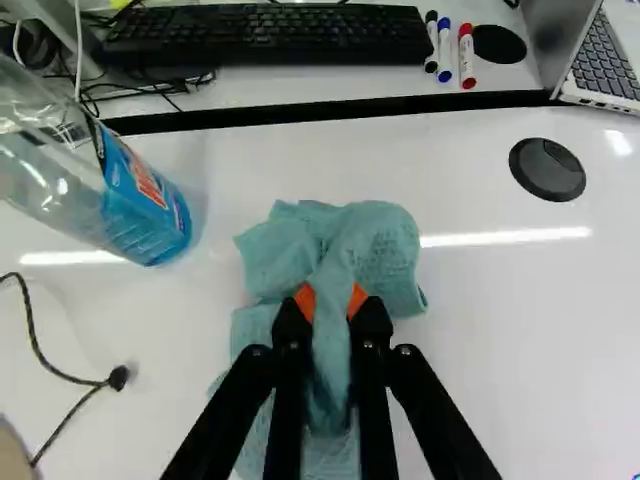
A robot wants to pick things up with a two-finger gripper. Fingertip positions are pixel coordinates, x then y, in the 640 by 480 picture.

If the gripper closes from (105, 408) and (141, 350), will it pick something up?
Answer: Yes

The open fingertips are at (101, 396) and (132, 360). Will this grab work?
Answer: Yes

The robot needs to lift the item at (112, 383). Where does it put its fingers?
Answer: [[109, 411], [135, 342]]

